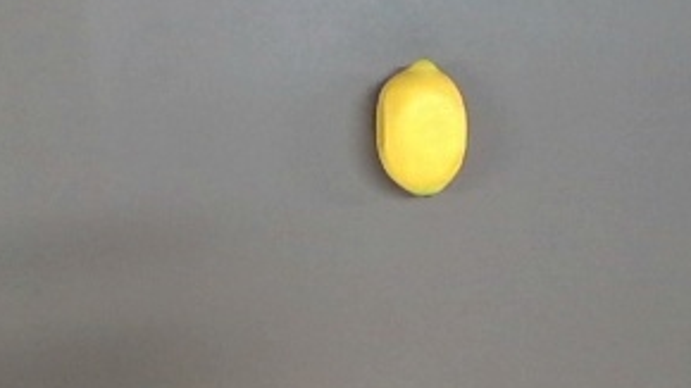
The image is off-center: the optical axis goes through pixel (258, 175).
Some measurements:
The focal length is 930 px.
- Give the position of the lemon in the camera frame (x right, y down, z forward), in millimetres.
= 106, -41, 604
